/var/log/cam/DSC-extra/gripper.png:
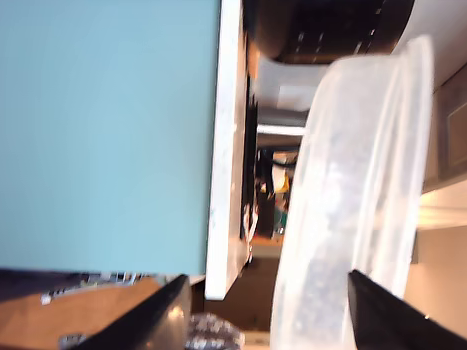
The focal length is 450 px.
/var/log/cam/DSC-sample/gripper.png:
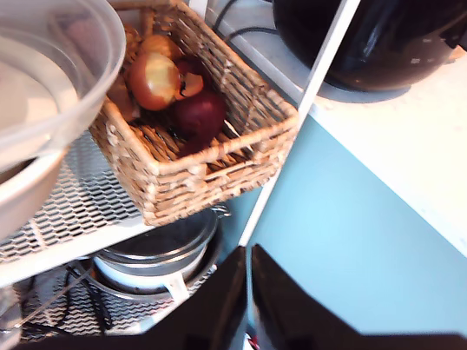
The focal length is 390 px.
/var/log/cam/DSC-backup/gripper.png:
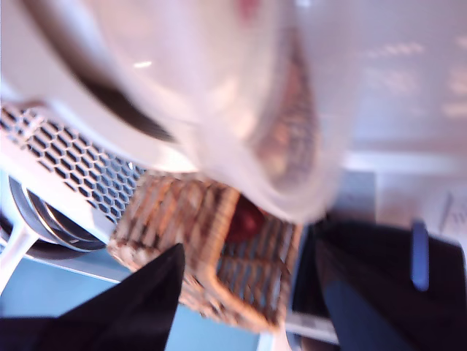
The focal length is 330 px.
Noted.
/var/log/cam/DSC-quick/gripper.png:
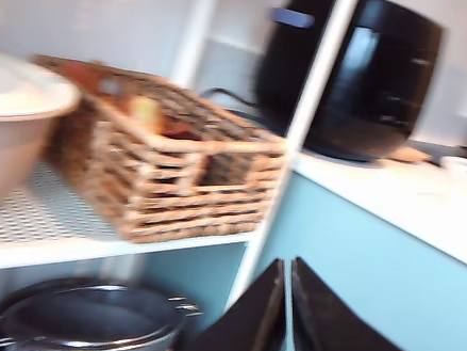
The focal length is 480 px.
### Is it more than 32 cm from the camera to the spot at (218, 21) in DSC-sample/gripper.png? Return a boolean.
true

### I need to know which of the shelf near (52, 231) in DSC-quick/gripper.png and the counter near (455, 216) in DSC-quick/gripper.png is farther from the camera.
the counter

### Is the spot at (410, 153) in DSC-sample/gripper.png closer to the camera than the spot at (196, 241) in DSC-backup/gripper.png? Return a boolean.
false

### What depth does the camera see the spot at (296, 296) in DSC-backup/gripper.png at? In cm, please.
49.3 cm

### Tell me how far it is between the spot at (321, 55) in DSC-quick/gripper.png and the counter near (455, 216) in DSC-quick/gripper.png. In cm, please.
25.3 cm

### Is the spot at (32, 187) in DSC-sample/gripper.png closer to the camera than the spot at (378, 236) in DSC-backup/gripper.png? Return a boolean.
true

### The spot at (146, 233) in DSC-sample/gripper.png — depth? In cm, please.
64.9 cm

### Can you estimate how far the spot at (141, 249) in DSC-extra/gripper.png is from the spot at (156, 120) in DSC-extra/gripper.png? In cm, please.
14.8 cm

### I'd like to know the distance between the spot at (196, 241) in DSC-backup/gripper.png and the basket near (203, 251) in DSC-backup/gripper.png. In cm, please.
0.9 cm

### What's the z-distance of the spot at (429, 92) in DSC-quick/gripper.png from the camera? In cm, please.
70.4 cm

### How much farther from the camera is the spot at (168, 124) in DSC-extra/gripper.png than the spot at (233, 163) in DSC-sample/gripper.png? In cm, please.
7.4 cm

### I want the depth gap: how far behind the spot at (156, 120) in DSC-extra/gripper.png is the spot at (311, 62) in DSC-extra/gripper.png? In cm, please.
18.7 cm

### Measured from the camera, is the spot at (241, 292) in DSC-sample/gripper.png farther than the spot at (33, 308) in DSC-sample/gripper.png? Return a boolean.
false

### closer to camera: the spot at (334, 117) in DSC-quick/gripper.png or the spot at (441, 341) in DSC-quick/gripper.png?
the spot at (441, 341) in DSC-quick/gripper.png

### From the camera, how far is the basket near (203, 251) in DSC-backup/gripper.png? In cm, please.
23.9 cm

